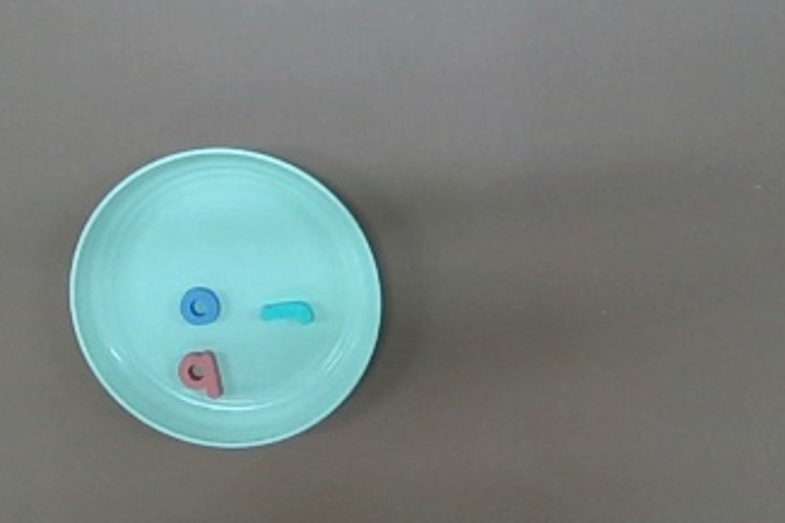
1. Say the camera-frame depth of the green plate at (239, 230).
Approximately 60.2 cm.
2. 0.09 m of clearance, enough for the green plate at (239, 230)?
No.
